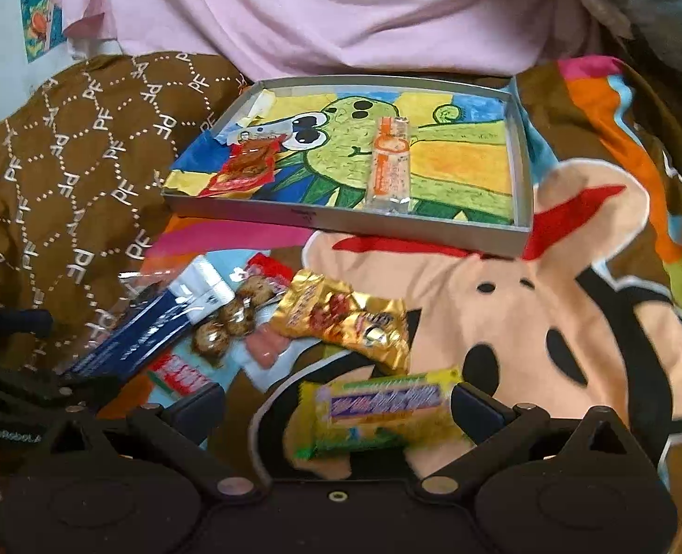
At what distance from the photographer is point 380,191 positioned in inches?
10.92

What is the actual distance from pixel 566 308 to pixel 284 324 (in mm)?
212

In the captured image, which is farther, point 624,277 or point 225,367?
point 225,367

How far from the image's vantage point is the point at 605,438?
63 mm

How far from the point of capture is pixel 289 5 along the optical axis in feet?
1.355

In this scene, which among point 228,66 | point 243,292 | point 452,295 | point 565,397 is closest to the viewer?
point 565,397

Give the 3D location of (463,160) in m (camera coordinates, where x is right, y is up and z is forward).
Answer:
(0.125, 0.121, 0.330)

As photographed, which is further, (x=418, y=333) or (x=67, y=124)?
(x=67, y=124)

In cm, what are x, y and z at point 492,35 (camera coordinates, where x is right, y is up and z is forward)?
(23.5, 38.4, 41.3)

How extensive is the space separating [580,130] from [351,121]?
0.869 ft

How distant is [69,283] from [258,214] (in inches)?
7.61

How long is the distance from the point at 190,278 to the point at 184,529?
0.241 m

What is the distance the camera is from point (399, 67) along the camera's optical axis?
45.1cm

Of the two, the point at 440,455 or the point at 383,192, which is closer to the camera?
the point at 440,455

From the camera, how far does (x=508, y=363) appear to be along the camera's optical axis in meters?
0.200

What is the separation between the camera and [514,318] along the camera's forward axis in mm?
217

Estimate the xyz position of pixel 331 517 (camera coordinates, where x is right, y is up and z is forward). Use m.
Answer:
(-0.002, -0.039, 0.047)

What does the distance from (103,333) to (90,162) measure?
9.18 inches

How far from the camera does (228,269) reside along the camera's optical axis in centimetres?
29.6

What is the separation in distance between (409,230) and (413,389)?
0.404ft

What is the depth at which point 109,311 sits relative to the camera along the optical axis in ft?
0.859

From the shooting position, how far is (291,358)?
0.814 feet

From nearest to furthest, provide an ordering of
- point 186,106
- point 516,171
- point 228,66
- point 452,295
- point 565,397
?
1. point 565,397
2. point 452,295
3. point 516,171
4. point 186,106
5. point 228,66
